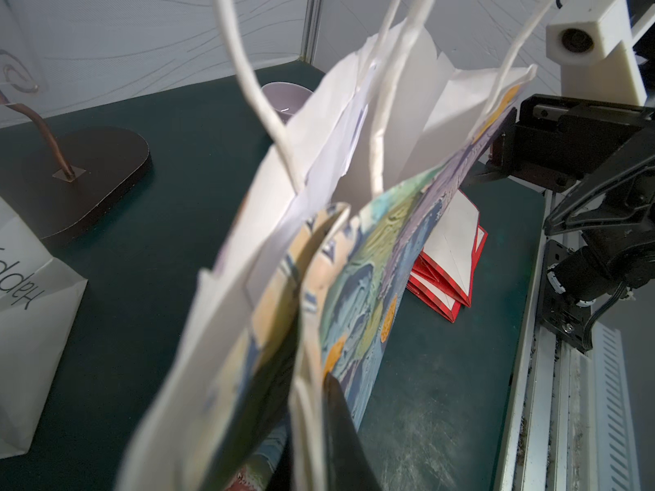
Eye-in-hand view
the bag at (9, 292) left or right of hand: Left.
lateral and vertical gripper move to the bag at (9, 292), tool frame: Left by 23.9 cm / down by 4.2 cm.
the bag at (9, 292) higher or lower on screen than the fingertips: Higher.
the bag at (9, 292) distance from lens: 21.0 cm.
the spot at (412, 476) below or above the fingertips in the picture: Below.
